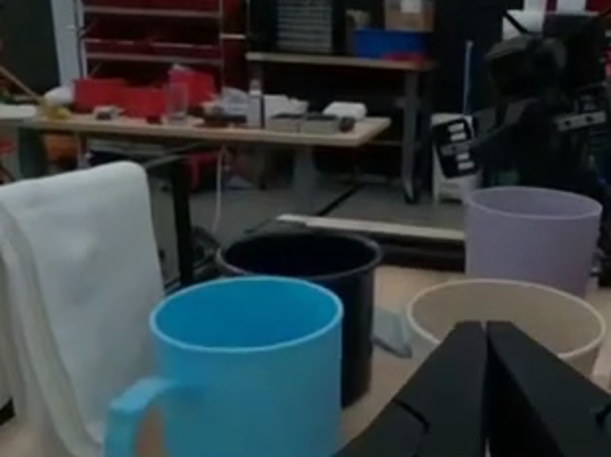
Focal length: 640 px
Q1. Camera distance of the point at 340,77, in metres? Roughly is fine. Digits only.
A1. 5.42

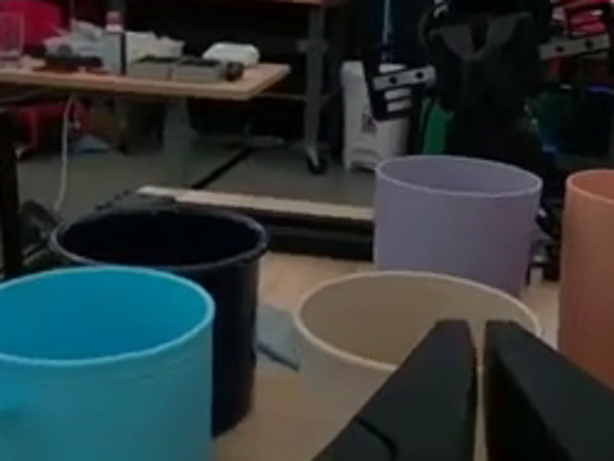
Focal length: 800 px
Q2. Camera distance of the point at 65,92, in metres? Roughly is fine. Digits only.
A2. 2.42

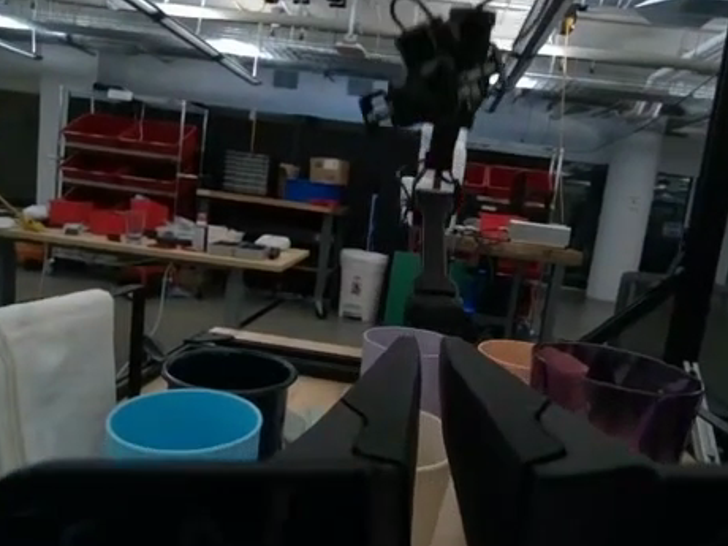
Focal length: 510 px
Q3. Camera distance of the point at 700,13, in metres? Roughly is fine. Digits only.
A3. 3.71

